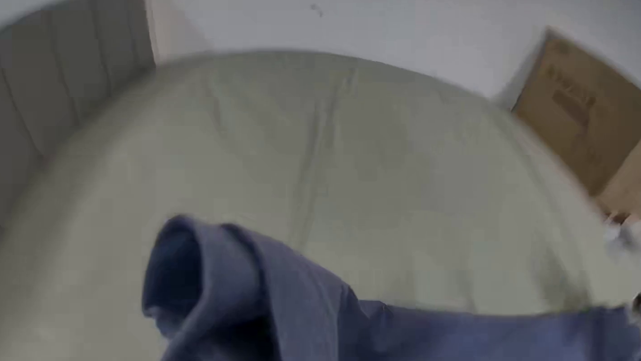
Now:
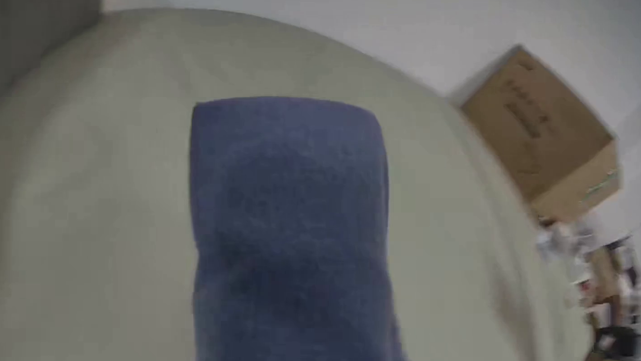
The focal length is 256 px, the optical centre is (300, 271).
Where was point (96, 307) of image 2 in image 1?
[128, 278]
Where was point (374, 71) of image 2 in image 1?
[409, 86]
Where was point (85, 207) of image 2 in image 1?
[134, 214]
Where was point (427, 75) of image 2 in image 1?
[471, 82]
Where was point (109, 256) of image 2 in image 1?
[144, 245]
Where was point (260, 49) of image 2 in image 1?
[291, 84]
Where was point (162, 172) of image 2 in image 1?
[192, 188]
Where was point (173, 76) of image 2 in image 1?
[212, 117]
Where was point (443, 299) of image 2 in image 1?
[465, 290]
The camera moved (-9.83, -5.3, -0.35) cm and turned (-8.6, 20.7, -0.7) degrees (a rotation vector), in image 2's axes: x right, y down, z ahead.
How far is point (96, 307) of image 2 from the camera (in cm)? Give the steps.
Match in image 1: (128, 278)
Lens distortion: too large to triangulate
Estimated depth ≈ 15.8 cm
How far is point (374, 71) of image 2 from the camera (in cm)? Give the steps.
Match in image 1: (409, 86)
Lens distortion: too large to triangulate
Estimated depth ≈ 59.0 cm
